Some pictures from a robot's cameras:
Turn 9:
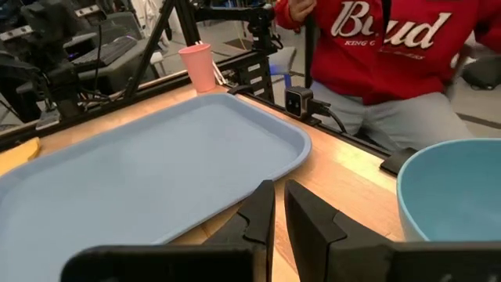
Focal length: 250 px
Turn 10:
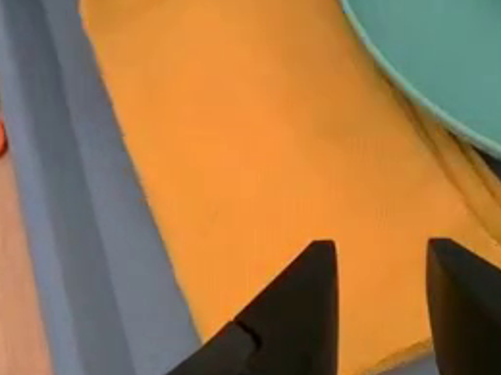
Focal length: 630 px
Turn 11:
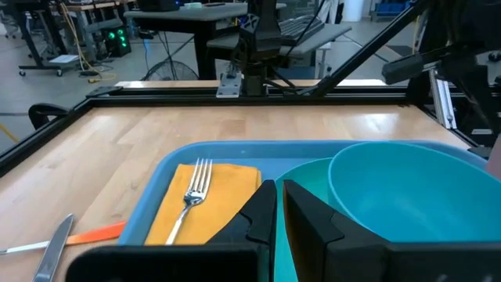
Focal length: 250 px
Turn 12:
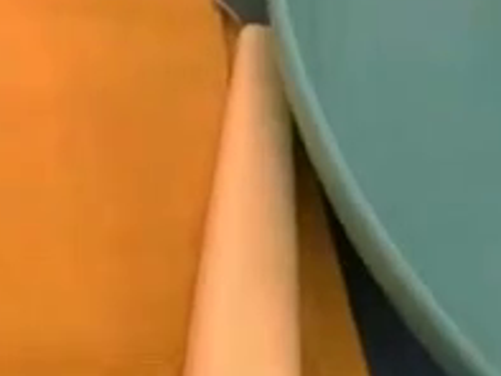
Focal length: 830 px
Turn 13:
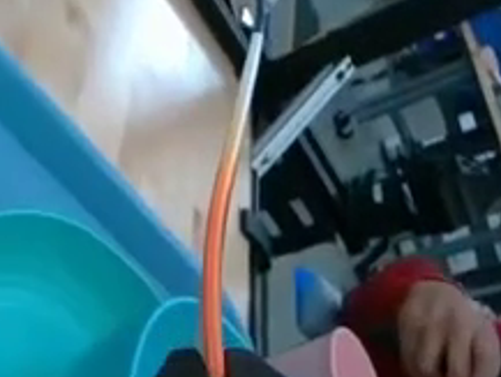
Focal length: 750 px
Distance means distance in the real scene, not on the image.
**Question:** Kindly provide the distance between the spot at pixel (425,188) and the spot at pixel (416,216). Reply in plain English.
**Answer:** Just about 3.8 centimetres.

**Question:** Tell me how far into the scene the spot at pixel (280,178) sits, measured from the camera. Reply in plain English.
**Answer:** Its depth is about 86.7 centimetres.

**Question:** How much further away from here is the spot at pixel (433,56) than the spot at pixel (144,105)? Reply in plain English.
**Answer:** About 449.9 centimetres further away.

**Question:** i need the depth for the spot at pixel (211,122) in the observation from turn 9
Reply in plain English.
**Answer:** Somewhere near 50.0 centimetres.

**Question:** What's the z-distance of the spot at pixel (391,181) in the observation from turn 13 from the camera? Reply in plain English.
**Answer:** It's roughly 96.9 centimetres from the lens.

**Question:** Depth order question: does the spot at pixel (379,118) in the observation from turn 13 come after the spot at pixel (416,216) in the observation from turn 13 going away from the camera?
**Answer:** yes

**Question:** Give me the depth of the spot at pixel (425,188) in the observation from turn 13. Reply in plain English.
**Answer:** 94.5 centimetres, roughly.

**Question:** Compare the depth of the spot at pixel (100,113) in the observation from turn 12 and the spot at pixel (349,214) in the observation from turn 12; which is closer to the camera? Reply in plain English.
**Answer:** The spot at pixel (349,214) in the observation from turn 12, by the look of it.

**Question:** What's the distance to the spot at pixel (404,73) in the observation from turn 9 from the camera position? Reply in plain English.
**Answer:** The spot at pixel (404,73) in the observation from turn 9 sits about 57.1 centimetres away.

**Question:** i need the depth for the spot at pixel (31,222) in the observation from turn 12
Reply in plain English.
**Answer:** Depth: 14.9 centimetres.

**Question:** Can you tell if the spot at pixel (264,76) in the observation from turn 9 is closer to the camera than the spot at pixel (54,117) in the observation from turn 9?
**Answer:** no

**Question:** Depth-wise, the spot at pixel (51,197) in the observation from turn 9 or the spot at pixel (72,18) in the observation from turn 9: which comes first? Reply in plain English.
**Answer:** Should be the spot at pixel (51,197) in the observation from turn 9.

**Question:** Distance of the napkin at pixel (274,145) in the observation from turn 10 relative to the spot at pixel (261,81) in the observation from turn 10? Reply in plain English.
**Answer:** ~3.1 centimetres

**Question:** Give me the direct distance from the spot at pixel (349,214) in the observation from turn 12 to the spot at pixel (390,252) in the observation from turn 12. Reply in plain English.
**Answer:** It's about 0.9 centimetres.

